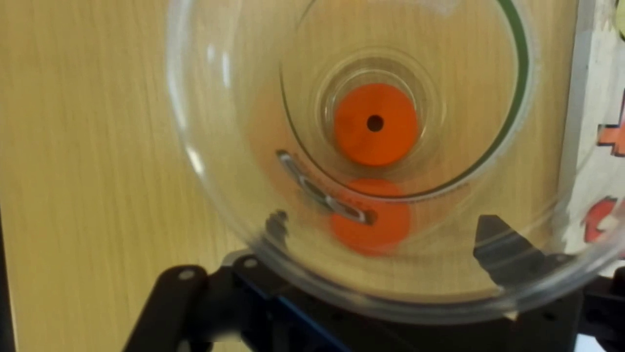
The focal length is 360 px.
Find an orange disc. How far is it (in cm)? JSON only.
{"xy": [372, 238], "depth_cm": 17.0}
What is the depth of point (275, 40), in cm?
16.7
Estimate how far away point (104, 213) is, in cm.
18.2
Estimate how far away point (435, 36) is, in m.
0.16
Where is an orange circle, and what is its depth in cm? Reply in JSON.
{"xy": [374, 142], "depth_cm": 15.8}
